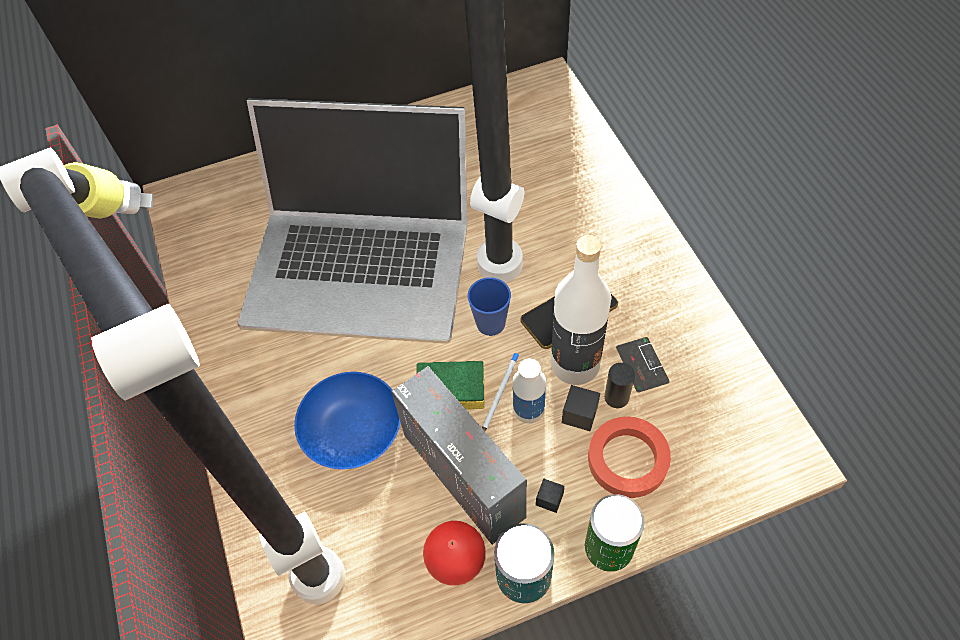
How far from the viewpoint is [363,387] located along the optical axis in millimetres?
1243

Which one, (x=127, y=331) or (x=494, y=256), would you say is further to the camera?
(x=494, y=256)

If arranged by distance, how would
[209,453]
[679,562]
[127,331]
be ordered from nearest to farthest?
1. [127,331]
2. [209,453]
3. [679,562]

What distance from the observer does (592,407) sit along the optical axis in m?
1.179

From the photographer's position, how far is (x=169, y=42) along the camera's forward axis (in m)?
1.298

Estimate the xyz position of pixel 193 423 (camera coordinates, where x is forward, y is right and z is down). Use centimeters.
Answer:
(67.8, -23.6, 8.5)

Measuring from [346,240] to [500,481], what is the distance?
0.567 m

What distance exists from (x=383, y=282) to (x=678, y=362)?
48.8cm

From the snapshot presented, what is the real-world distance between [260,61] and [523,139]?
48.2 centimetres

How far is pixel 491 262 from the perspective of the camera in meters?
1.334

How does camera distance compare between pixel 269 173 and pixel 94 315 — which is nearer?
pixel 94 315

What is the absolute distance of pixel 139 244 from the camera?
2452mm

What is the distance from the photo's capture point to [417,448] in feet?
3.876

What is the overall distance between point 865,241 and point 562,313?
160.1cm

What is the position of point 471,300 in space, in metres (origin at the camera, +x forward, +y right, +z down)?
(1.261, -0.013, -0.030)

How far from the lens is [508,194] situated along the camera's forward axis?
119.2 centimetres

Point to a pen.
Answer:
(500, 391)

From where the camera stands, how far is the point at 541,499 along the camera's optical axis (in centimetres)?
112.3
